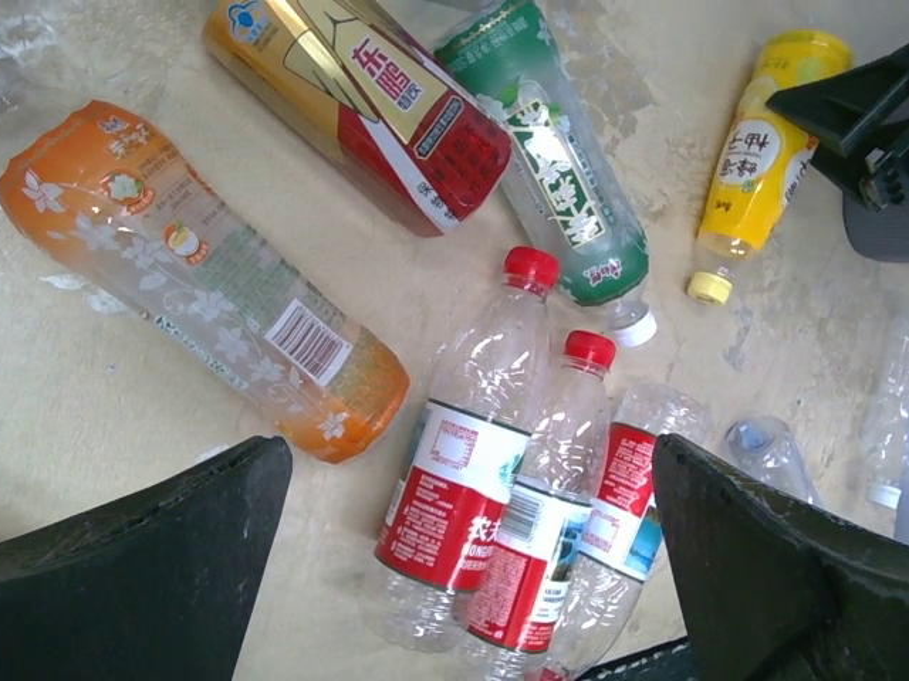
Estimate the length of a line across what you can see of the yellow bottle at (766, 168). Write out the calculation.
Physical span ≈ 6.0 cm
Endpoints: (724, 151), (799, 181)
Span in pixels = √((799 − 724)² + (181 − 151)²) = 81 px
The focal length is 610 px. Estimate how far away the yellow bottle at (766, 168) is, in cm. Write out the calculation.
Distance from the camera = focal length × physical span ÷ span in pixels = 610 × 6.0 ÷ 81 = 45.2 cm
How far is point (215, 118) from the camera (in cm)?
29.4
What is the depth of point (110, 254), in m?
0.226
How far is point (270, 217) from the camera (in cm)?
31.2
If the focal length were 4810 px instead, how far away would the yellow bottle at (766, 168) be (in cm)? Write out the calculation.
Distance from the camera = focal length × physical span ÷ span in pixels = 4810 × 6.0 ÷ 81 = 356.3 cm
